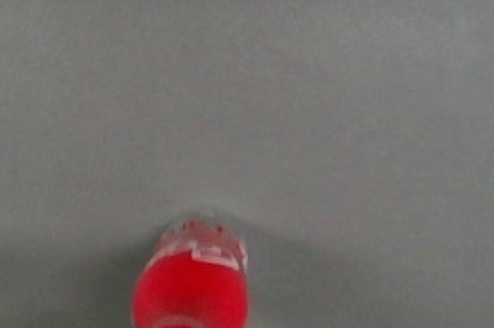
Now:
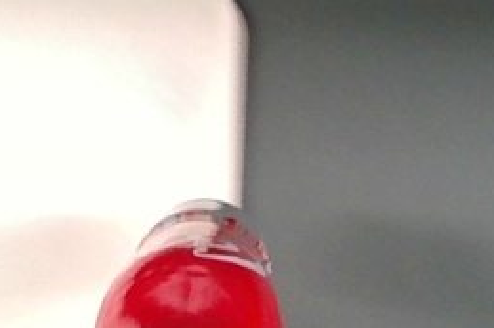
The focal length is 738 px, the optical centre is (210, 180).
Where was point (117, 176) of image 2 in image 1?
out of view
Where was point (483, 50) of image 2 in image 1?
out of view
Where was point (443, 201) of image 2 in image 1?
[72, 40]
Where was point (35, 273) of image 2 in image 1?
out of view
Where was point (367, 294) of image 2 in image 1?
out of view
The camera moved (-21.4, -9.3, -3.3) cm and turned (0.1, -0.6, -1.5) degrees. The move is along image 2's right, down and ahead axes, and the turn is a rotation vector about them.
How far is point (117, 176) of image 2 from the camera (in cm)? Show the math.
Same point in image 1: out of view, so can't triangulate
Depth ≈ 46.0 cm
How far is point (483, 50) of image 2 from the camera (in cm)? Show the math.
Same point in image 1: out of view, so can't triangulate
Depth ≈ 44.1 cm
